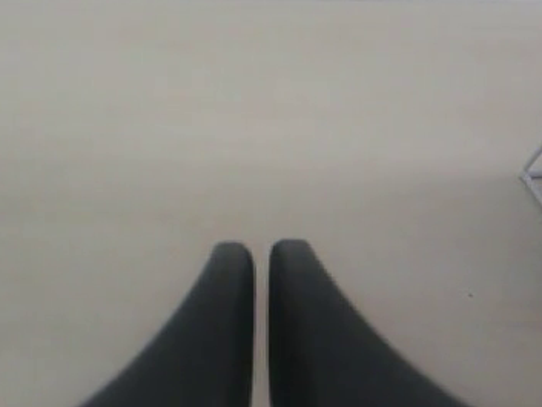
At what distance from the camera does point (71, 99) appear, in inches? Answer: 20.4
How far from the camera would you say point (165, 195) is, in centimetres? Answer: 43.9
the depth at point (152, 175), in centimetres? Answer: 45.3
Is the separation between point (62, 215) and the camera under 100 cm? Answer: yep
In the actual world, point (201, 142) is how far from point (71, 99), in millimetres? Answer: 106
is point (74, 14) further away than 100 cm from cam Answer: nope
